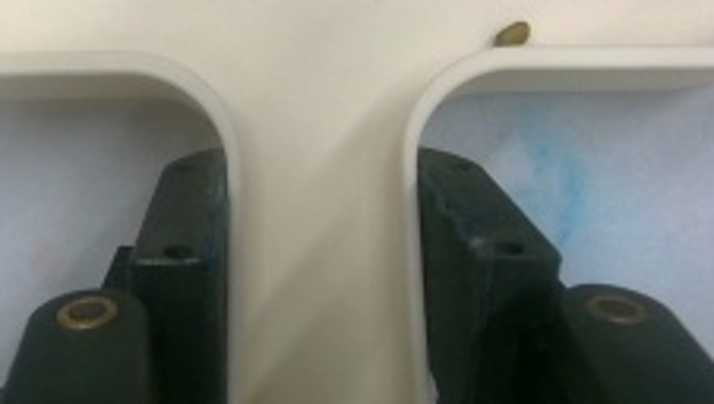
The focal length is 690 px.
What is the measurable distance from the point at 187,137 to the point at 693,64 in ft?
0.229

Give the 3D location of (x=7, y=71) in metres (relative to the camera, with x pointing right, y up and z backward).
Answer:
(-0.045, 0.017, -0.085)

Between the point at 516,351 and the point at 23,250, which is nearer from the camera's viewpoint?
the point at 516,351

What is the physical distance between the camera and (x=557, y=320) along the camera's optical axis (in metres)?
0.073

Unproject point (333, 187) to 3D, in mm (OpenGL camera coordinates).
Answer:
(-4, 2, -103)

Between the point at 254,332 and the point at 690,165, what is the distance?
75mm

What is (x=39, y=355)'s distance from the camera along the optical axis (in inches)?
2.39

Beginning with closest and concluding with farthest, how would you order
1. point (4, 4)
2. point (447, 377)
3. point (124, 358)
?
point (124, 358) → point (447, 377) → point (4, 4)

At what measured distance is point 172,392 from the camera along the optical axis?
0.073 metres

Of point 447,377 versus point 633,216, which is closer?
point 447,377

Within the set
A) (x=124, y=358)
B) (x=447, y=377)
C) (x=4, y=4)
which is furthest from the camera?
(x=4, y=4)

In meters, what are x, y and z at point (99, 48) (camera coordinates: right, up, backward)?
(-0.040, 0.024, -0.105)

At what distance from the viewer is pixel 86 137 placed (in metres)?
0.109

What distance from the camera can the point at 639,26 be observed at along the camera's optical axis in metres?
0.113

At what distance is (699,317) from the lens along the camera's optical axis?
4.46 inches

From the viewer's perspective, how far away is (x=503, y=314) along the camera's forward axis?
0.247 feet

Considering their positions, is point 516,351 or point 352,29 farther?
point 352,29

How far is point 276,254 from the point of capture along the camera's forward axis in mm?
101

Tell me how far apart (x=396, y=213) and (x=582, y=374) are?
43 mm

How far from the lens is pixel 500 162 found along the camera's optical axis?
11.2 centimetres

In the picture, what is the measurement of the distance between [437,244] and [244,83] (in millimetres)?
41

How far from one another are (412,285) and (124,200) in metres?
0.048
